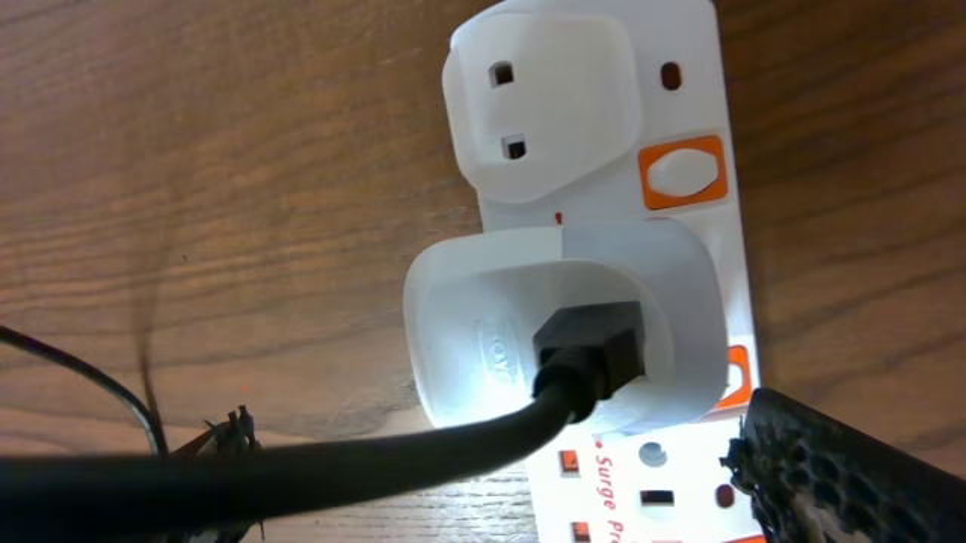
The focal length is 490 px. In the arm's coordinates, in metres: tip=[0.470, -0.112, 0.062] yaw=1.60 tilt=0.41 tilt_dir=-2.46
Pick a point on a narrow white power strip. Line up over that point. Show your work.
Narrow white power strip: pixel (584, 80)
Going straight down, the gripper lands at: (493, 421)
Gap right in the picture ≈ 0.016 m
Gap up in the picture ≈ 0.078 m
Picture right, in the arm's axes = (cos(yaw), sin(yaw)) = (cos(1.60), sin(1.60)) = (-0.029, 1.000)
Picture up, in the arm's axes = (-sin(yaw), cos(yaw)) = (-1.000, -0.029)
Move = gap right × picture right + gap up × picture up = 0.016 × (-0.029, 1.000) + 0.078 × (-1.000, -0.029) = (-0.078, 0.014) m
Target = tip + move = (0.470, -0.112) + (-0.078, 0.014) = (0.392, -0.098) m
Distance to move = √((-0.078)² + 0.014²) = 0.079 m
Lined up before the move (within 0.02 m)? 0.079 ≥ 0.02, so no
